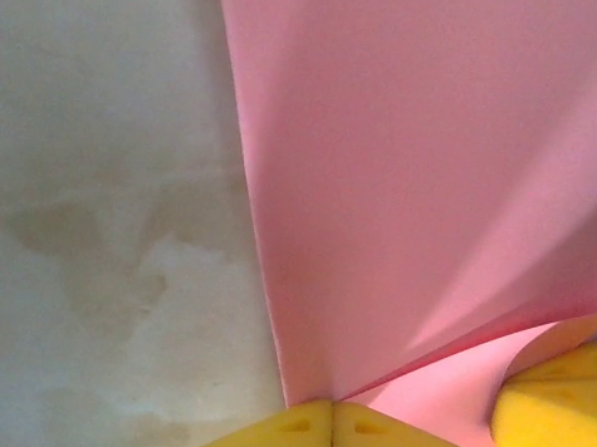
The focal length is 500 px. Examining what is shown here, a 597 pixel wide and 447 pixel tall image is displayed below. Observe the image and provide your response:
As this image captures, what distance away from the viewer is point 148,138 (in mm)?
67

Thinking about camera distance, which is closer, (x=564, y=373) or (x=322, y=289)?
(x=322, y=289)

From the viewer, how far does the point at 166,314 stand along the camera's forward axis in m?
0.074

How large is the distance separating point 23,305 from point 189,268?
2.2 cm

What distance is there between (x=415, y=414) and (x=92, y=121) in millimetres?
83

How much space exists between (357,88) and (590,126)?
5.9 centimetres

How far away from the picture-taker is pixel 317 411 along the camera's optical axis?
0.271 ft

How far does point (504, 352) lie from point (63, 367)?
0.089 meters

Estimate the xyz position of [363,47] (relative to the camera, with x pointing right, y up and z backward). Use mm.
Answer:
(10, 27, -75)

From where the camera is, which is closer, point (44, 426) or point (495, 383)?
point (44, 426)

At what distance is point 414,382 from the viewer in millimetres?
99

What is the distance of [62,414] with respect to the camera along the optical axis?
7.1cm

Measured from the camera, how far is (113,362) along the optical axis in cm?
7.2

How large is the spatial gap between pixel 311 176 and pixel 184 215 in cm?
2.0

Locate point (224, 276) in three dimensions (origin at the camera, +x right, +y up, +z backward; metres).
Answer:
(-0.011, -0.008, -0.076)

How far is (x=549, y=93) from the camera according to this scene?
9.4 cm

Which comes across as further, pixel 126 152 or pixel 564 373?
pixel 564 373

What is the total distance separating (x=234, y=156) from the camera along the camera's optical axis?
0.237 feet

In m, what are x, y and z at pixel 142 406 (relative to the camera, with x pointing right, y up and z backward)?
(-0.024, -0.028, -0.076)

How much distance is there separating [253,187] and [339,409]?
4.1 cm

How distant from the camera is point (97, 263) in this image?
6.8 cm
